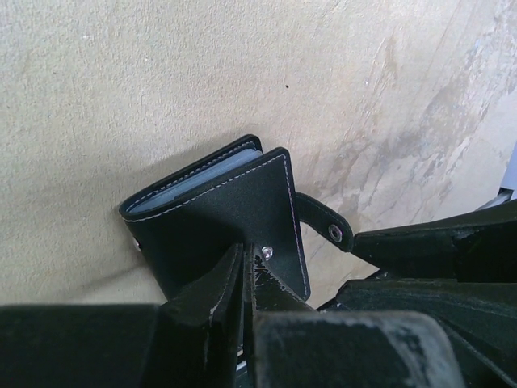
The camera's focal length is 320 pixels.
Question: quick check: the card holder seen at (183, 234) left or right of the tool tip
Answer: left

